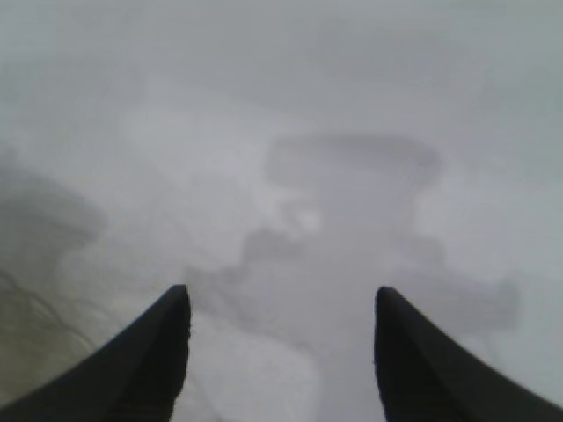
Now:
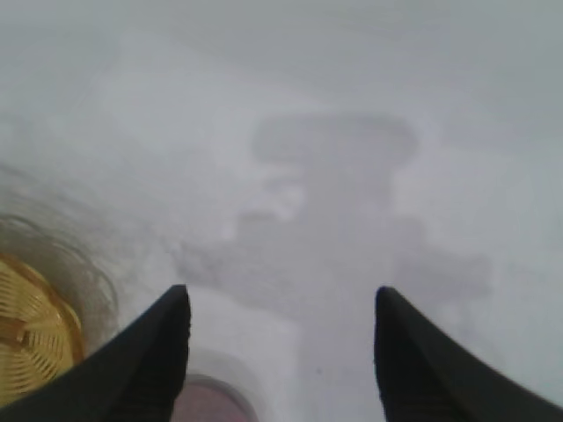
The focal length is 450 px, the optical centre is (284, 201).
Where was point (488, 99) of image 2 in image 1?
[514, 138]
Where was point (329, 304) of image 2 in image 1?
[351, 366]
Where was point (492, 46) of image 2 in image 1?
[515, 81]
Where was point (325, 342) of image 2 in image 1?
[347, 409]
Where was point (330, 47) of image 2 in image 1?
[341, 89]
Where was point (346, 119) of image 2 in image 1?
[361, 163]
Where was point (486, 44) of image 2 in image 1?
[508, 79]
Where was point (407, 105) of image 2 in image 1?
[426, 146]
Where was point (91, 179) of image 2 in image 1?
[96, 235]
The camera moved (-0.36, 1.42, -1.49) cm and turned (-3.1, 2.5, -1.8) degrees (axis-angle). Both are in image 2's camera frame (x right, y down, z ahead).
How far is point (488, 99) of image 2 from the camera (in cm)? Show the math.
Same point in image 1: (514, 138)
Lens distortion: small
Without the rotation = (514, 138) rotated by (3.1, -2.5, 1.8) degrees = (494, 121)
Disparity in y = 121 - 99 = 22 px
Pixels from centre = 121 - 201 = -80 px
Depth = (focal length · move down - pixels from centre · move ahead) / disparity = (450 · 1.42 - (-80) · (-1.49)) / 22 = (639 - 119.2) / 22 = 519.8 / 22 = 23.6 cm
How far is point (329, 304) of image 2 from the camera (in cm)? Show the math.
Same point in image 1: (351, 366)
Lens distortion: small
Without the rotation = (351, 366) rotated by (3.1, -2.5, 1.8) degrees = (325, 340)
Disparity in y = 340 - 304 = 36 px
Pixels from centre = 340 - 201 = 139 px
Depth = (focal length · move down - pixels from centre · move ahead) / disparity = (450 · 1.42 - 139 · (-1.49)) / 36 = (639 - (-207.11)) / 36 = 846.11 / 36 = 23.5 cm
